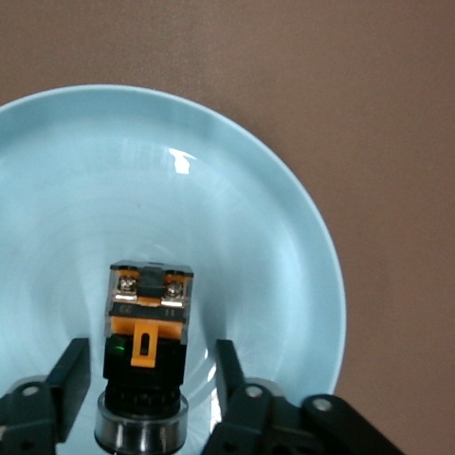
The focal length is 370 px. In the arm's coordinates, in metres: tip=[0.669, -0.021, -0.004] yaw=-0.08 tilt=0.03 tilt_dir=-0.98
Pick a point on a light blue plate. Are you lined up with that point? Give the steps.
Light blue plate: at (73, 180)
Spot straight below the gripper: (151, 370)
Error right in the picture: about -0.029 m
Error up in the picture: about 0.085 m
Picture right, in the arm's axes = (cos(yaw), sin(yaw)) = (cos(-0.08), sin(-0.08)) = (0.997, -0.080)
Picture up, in the arm's axes = (-sin(yaw), cos(yaw)) = (0.080, 0.997)
Move = error right * picture right + error up * picture up = -0.029 * (0.997, -0.080) + 0.085 * (0.080, 0.997) = (-0.022, 0.087) m
Goal = tip + move = (0.669, -0.021) + (-0.022, 0.087) = (0.647, 0.066) m
Distance to move = sqrt((-0.022)^2 + 0.087^2) = 0.090 m
Lined up (within 0.02 m)? 0.090 >= 0.02, so no
